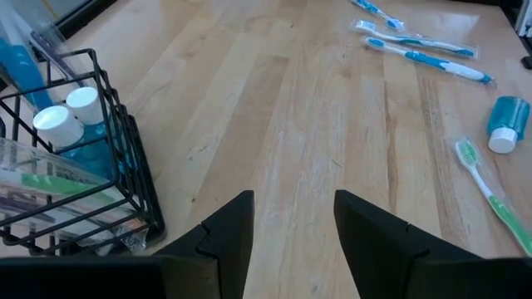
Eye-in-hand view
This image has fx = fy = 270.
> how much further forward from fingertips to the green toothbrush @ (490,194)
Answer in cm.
Around 14.4 cm
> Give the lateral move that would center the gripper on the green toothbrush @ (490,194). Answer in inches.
8.5 in right
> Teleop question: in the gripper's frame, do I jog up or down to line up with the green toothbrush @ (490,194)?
Down
